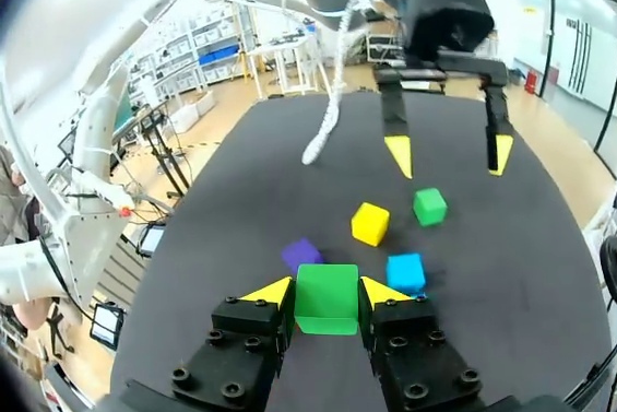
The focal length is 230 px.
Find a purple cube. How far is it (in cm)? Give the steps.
Position in the image: (299, 252)
Edges: (286, 263), (315, 248)
Span in pixels = √((315 - 286)² + (263 - 248)²) = 33 px
Real span ≈ 3.2 cm
Distance = focal length · real span / span in pixels = 230 · 3.2 / 33 = 22.3 cm
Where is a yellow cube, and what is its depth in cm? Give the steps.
Position in the image: (369, 221)
Edges: (362, 240), (376, 207)
Span in pixels = √((376 - 362)² + (240 - 207)²) = 36 px
Real span ≈ 4.0 cm
Distance = focal length · real span / span in pixels = 230 · 4.0 / 36 = 25.6 cm
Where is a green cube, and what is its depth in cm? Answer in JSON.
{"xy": [428, 204], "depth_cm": 24.8}
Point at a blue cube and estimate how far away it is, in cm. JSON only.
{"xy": [404, 269], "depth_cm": 19.7}
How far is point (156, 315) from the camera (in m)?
0.194
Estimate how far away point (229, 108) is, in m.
2.633
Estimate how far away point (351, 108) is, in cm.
49.4
